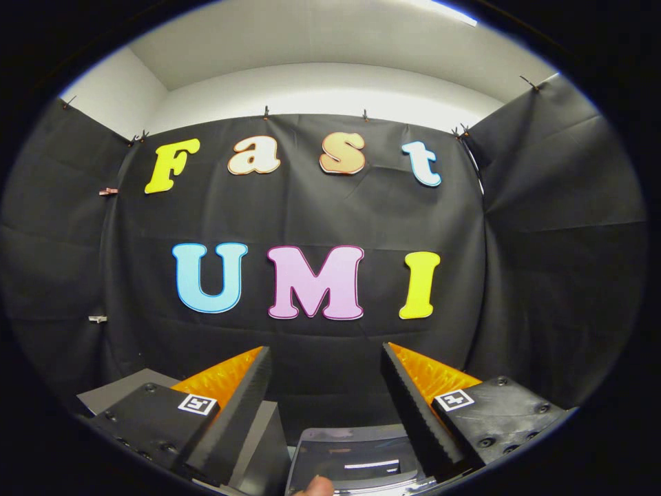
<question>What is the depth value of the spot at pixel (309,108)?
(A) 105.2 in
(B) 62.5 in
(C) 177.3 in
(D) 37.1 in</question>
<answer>D</answer>
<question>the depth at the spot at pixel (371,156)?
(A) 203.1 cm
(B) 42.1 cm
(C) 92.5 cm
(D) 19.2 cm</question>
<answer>C</answer>
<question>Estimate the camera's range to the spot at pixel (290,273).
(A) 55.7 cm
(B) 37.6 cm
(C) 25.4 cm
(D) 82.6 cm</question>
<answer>D</answer>
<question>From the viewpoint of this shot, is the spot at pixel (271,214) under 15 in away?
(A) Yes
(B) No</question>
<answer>B</answer>
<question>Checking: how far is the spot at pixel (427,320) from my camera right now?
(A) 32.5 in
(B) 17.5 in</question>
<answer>A</answer>
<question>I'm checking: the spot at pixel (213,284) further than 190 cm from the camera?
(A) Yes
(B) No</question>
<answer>B</answer>
